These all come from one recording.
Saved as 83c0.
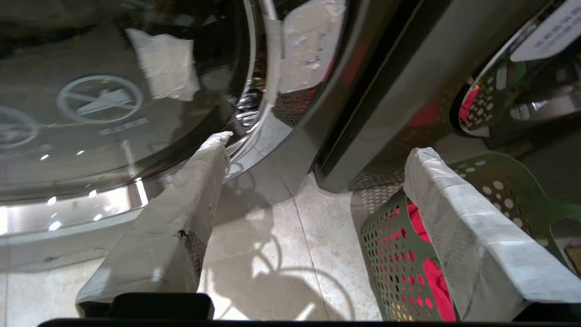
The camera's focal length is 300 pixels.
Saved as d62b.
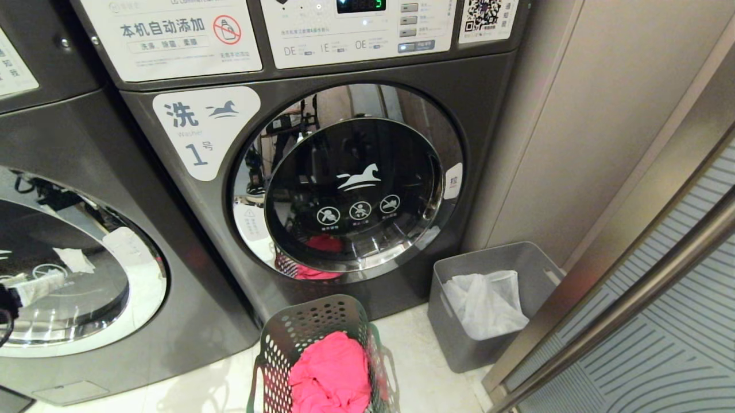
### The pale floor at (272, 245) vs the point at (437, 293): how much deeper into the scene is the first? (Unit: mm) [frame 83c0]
306

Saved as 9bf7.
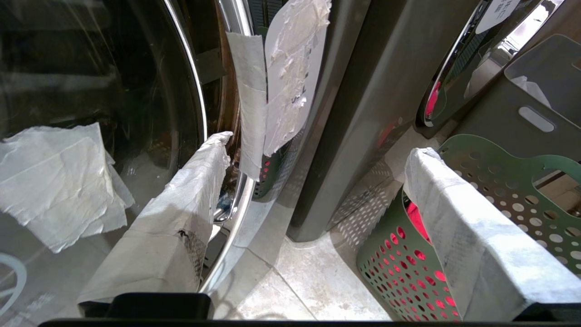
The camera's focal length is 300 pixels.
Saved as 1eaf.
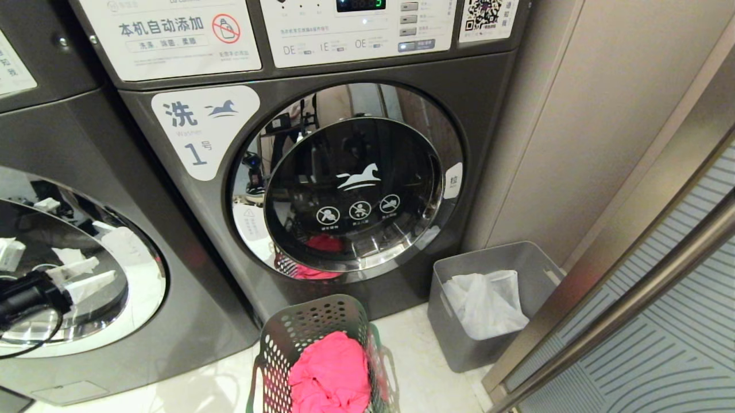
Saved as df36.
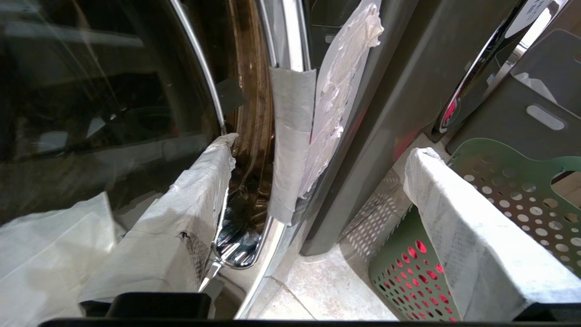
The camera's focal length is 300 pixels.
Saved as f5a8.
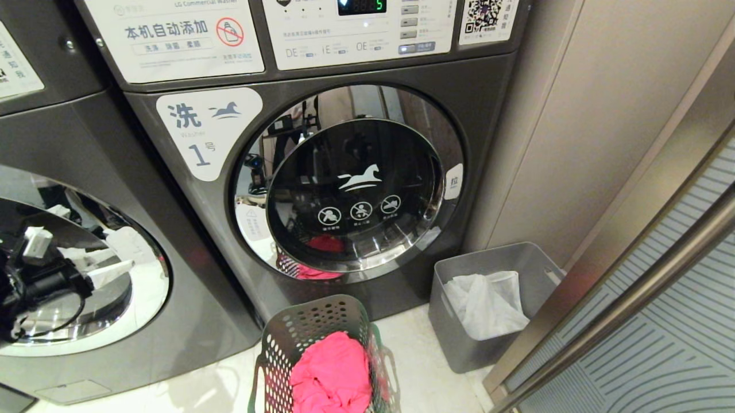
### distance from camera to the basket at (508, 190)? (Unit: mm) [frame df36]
531

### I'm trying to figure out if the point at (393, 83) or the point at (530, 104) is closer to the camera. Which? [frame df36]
point at (393, 83)

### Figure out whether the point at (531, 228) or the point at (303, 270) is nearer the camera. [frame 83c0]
point at (531, 228)

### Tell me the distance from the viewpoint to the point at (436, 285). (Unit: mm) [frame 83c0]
418

